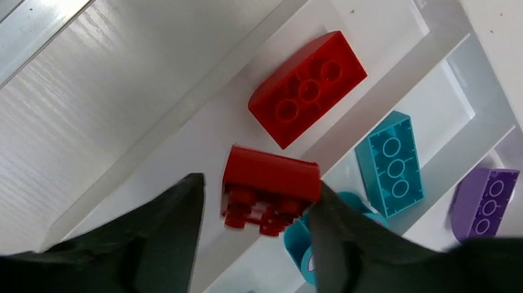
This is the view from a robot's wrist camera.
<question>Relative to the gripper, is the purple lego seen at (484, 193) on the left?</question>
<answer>No.</answer>
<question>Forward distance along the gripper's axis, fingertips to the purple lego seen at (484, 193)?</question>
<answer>Approx. 2.4 in.</answer>
